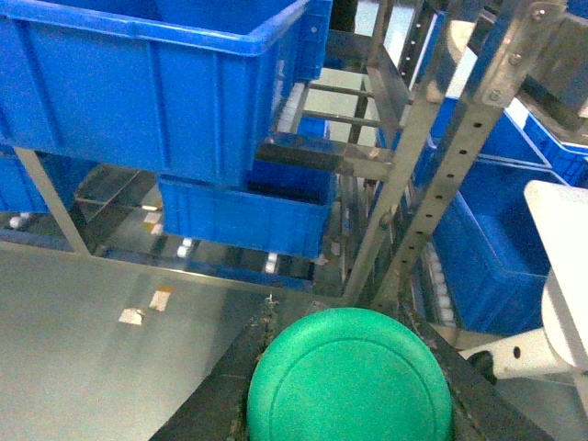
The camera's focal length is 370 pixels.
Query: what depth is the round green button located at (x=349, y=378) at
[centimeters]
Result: ~6.7 centimeters
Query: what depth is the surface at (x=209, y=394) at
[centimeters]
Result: ~6.4 centimeters
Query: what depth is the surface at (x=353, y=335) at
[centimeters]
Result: ~7.0 centimeters
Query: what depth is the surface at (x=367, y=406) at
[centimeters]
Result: ~6.5 centimeters
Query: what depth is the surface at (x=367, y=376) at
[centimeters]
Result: ~6.7 centimeters
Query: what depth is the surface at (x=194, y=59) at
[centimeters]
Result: ~35.0 centimeters
